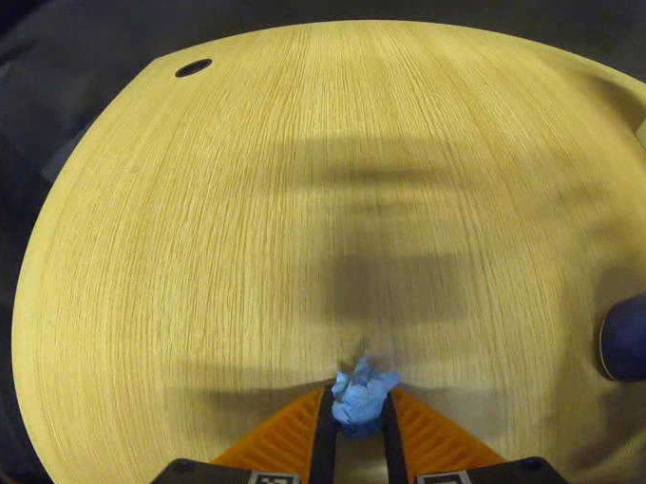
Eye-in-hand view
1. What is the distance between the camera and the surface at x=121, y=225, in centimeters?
I'd estimate 21 centimeters.
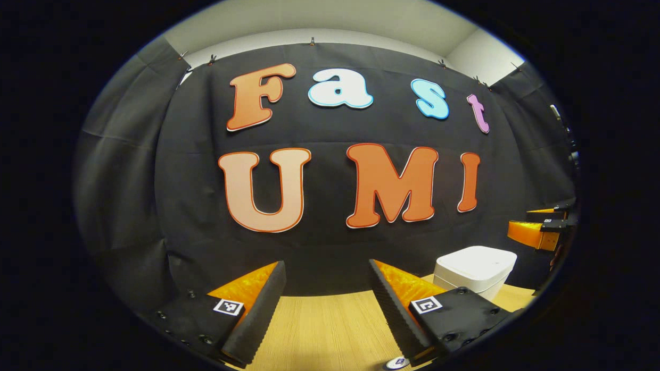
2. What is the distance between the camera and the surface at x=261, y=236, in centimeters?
I'd estimate 50 centimeters.
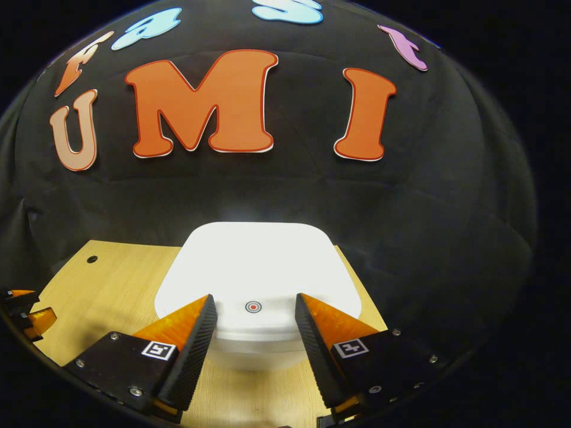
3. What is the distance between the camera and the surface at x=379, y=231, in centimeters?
I'd estimate 60 centimeters.
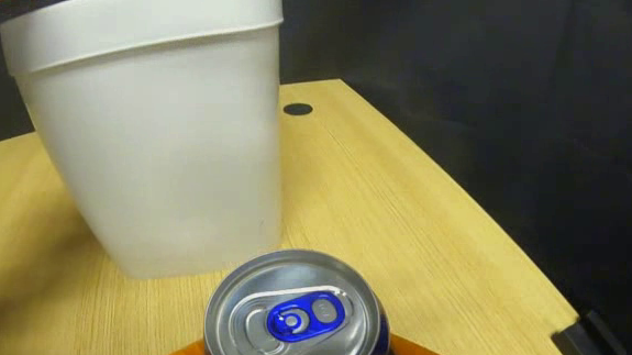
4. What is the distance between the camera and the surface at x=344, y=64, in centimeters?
I'd estimate 69 centimeters.
